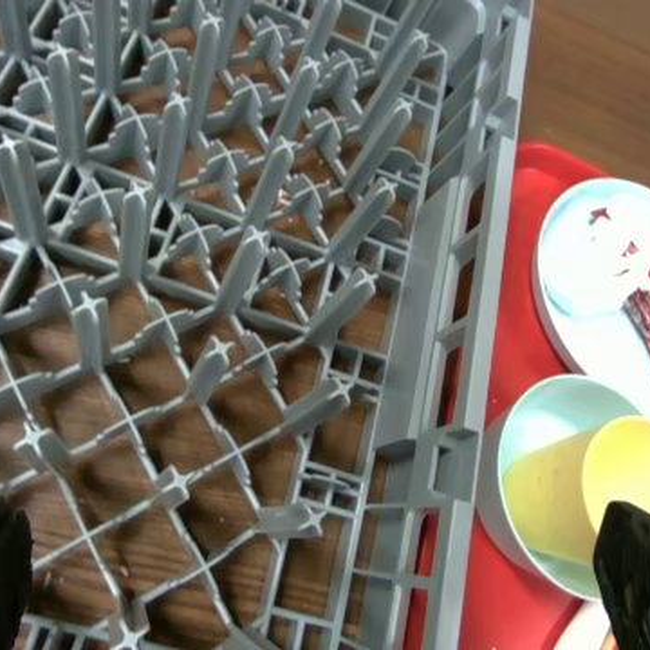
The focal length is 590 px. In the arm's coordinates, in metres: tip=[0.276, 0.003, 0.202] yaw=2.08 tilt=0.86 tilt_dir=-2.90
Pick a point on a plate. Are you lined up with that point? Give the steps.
Plate: at (598, 343)
Spot straight below the gripper: (185, 540)
Gap right in the image ~ 0.270 m
Gap up in the image ~ 0.131 m
Image right, in the arm's axes = (cos(yaw), sin(yaw)) = (cos(2.08), sin(2.08)) = (-0.487, 0.873)
Image up, in the arm's axes = (-sin(yaw), cos(yaw)) = (-0.873, -0.487)
Move = gap right * image right + gap up * image up = 0.270 * (-0.487, 0.873) + 0.131 * (-0.873, -0.487) = (-0.246, 0.172) m
Goal = tip + move = (0.276, 0.003) + (-0.246, 0.172) = (0.030, 0.175) m
Distance to move = sqrt((-0.246)**2 + 0.172**2) = 0.300 m
Lined up (within 0.02 m)? 0.300 >= 0.02, so no
